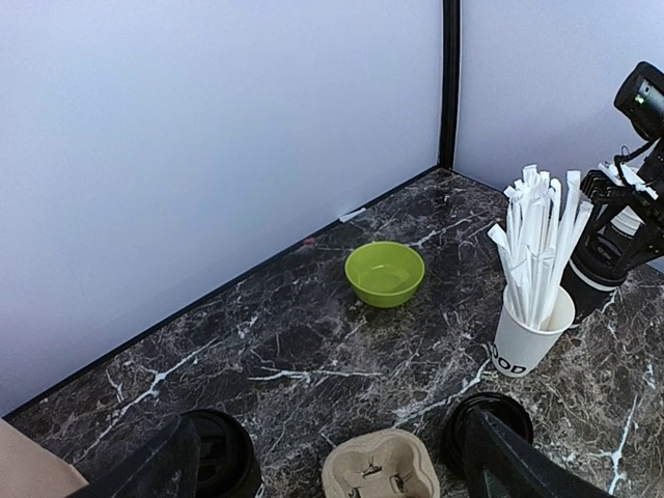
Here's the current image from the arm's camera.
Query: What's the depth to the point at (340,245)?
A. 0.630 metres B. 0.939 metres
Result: A
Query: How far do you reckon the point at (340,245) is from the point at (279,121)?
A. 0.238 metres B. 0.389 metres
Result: A
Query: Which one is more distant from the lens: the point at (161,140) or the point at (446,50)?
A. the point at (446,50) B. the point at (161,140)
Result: A
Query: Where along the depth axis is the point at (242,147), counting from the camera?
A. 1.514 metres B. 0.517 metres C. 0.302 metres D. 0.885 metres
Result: B
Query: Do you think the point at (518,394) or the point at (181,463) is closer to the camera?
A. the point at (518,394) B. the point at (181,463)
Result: B
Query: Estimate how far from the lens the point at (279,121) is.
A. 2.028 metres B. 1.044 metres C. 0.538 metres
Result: C
